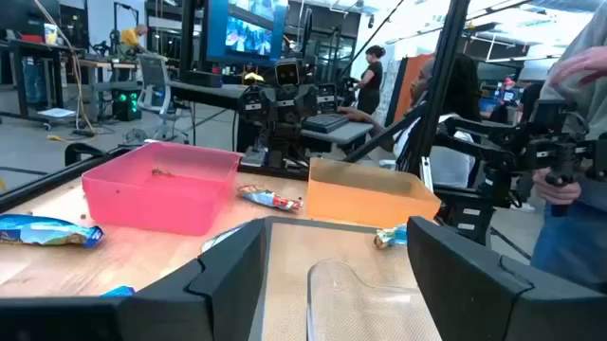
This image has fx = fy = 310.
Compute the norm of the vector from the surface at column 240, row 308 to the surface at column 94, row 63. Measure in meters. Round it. 4.6 meters
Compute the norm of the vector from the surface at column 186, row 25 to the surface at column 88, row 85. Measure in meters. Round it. 3.5 meters
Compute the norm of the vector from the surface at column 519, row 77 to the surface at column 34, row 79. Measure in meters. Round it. 6.2 meters
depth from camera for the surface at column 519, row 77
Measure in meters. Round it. 4.1 meters
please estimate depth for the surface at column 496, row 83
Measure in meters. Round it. 4.2 meters
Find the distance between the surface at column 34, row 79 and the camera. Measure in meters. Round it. 3.7 meters
